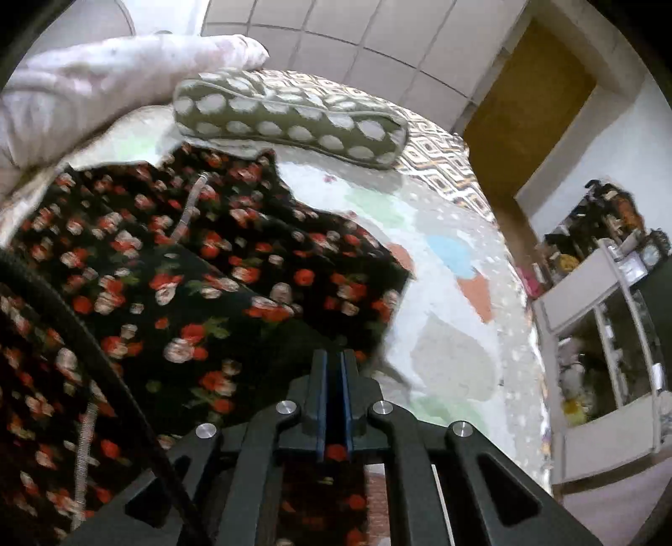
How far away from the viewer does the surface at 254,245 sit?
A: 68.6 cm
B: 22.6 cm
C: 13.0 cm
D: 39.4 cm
B
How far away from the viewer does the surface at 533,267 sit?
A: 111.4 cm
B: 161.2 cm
B
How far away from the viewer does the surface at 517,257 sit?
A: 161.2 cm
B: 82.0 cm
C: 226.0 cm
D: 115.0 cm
A
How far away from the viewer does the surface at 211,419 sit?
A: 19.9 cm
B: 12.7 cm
B
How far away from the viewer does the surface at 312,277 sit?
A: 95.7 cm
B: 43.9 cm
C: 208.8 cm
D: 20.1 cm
D
